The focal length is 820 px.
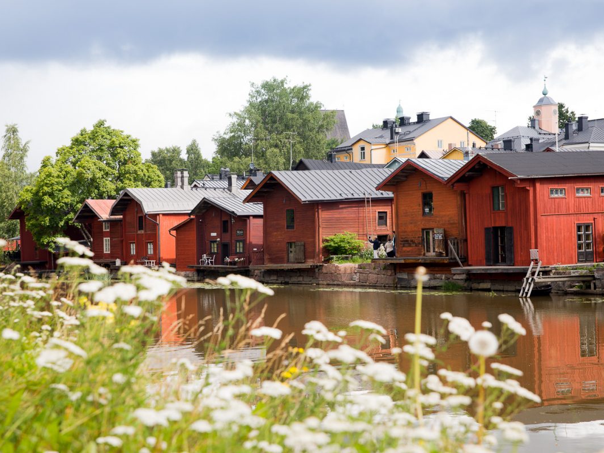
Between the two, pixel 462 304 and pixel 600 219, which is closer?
pixel 462 304

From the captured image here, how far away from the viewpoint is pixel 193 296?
112ft

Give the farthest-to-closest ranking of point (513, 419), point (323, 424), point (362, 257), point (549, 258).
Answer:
point (362, 257), point (549, 258), point (513, 419), point (323, 424)

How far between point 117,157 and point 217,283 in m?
54.1

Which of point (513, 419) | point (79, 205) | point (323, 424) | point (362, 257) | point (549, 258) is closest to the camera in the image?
point (323, 424)

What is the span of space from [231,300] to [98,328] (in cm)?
2239

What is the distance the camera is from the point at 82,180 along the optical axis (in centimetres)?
5680

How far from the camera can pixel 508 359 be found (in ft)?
45.5

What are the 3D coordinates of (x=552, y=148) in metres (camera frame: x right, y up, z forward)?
(15.98, 5.01, 52.24)

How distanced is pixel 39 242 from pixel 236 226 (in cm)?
1657

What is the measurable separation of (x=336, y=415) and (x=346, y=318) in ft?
55.8

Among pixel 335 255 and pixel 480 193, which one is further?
pixel 335 255

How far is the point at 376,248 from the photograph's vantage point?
3982 centimetres

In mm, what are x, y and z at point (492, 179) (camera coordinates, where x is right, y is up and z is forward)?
(7676, 1879, 32899)

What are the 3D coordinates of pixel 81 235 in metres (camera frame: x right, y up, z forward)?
(-17.45, -0.70, 64.70)

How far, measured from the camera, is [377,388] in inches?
239

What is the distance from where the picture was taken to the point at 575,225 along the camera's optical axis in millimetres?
31486

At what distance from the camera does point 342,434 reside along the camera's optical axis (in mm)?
4473

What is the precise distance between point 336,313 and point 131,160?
39084 mm

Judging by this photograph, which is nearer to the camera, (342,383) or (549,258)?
(342,383)

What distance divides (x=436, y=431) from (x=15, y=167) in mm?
68938

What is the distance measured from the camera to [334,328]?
19.2 metres

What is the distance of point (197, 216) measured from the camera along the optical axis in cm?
5135
